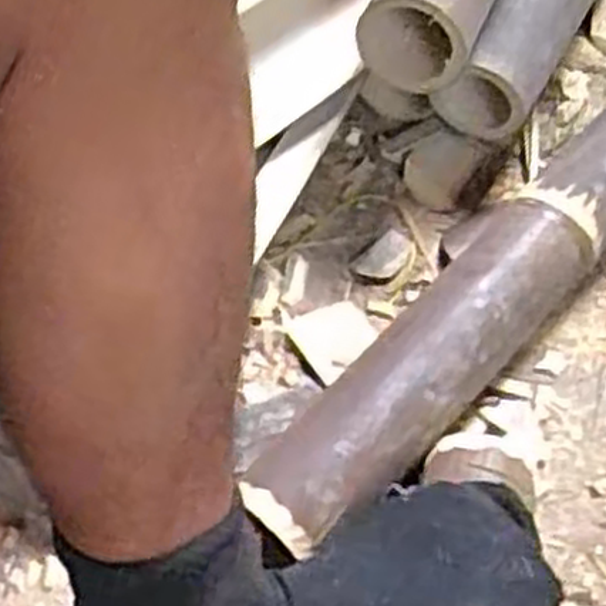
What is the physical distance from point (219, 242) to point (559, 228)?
1.095 feet

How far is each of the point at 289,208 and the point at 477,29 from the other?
16.4cm

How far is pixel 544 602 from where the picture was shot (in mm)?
502

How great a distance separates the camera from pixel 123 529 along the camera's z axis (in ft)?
1.362

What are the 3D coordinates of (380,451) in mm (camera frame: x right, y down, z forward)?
(40, 76, 567)

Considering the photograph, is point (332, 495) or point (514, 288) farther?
point (514, 288)

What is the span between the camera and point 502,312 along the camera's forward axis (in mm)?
612

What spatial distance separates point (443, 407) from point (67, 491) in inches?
9.56

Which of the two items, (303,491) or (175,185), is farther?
(303,491)

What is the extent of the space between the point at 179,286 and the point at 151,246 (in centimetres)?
2.0

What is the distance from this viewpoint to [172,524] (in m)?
0.418

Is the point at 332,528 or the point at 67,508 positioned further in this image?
the point at 332,528

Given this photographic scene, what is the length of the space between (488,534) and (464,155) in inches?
12.37

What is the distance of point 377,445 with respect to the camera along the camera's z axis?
568 millimetres

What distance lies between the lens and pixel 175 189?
0.335m

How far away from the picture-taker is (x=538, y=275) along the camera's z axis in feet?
2.016

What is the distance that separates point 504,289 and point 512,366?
0.229ft

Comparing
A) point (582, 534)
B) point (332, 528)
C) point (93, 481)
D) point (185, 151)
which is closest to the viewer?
point (185, 151)

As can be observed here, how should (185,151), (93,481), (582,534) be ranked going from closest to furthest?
(185,151)
(93,481)
(582,534)

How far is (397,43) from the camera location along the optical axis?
626 mm

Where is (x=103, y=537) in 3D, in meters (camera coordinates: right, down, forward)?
(-0.075, 0.088, 0.420)

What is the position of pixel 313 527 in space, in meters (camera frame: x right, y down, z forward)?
(0.005, 0.110, 0.548)

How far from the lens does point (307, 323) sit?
2.228ft
